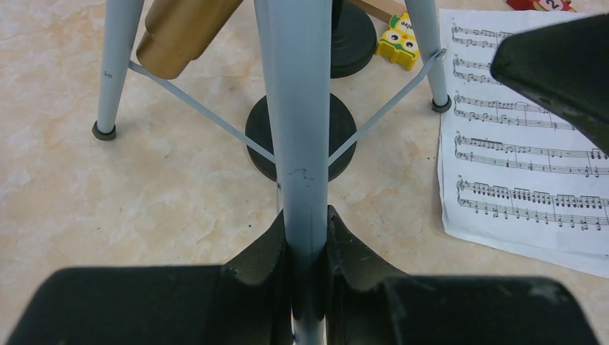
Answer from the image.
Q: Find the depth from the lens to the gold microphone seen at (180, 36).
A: 16.7 centimeters or so.
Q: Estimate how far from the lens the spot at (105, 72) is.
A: Looks like 23.5 centimeters.
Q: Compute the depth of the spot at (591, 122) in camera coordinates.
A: It's about 8.1 centimeters away.
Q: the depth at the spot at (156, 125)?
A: Maybe 31.9 centimeters.
